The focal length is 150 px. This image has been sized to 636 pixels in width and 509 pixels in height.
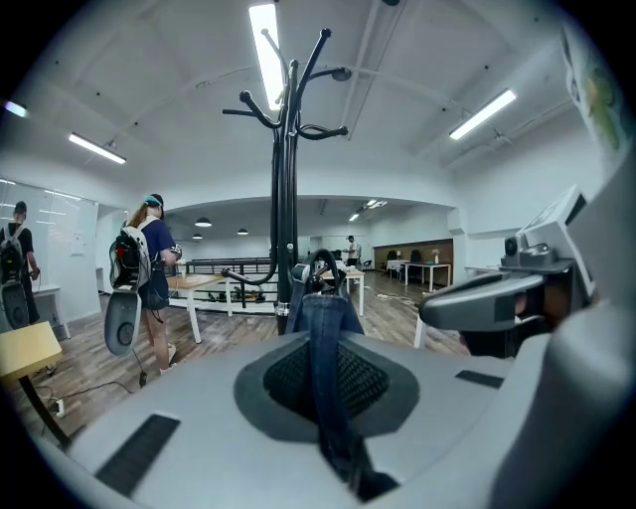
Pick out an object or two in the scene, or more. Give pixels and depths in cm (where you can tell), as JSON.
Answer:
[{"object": "stand", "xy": [285, 180], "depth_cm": 27.5}, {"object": "denim strap", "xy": [320, 339]}]

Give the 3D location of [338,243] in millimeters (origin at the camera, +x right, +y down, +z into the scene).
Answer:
(565, -331, 4265)

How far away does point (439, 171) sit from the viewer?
260.4 centimetres

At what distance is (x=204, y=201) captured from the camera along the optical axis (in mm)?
2346

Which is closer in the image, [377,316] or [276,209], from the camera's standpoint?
[276,209]

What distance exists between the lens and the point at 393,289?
3.673 m

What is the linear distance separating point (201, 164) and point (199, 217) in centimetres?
212.9

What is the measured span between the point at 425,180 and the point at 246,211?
4.518 metres

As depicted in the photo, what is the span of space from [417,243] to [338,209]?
8.666ft

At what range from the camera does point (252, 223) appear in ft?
13.452

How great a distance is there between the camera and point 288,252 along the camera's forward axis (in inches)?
10.47

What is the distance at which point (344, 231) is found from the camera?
438.8 cm

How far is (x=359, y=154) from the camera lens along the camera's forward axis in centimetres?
247.1

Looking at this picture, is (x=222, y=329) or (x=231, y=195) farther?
(x=231, y=195)

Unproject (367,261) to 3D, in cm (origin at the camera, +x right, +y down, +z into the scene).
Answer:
(147.3, 22.5, 442.6)

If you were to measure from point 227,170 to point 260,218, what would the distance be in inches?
73.13

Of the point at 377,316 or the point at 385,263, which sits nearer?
the point at 377,316

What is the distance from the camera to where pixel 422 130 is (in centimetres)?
204.3
